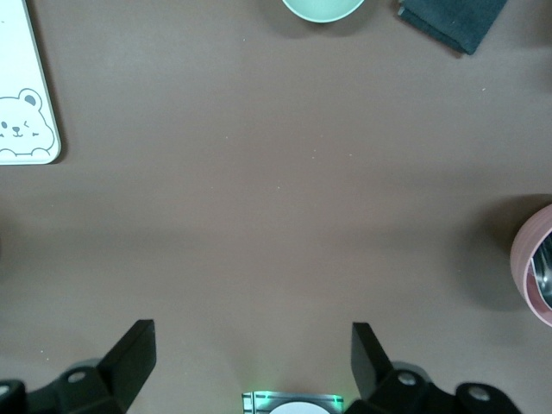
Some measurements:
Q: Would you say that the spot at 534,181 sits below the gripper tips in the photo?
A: No.
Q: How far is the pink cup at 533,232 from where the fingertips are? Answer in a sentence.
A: The pink cup at 533,232 is located 444mm from the end effector's fingertips.
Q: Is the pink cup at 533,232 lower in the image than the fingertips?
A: No.
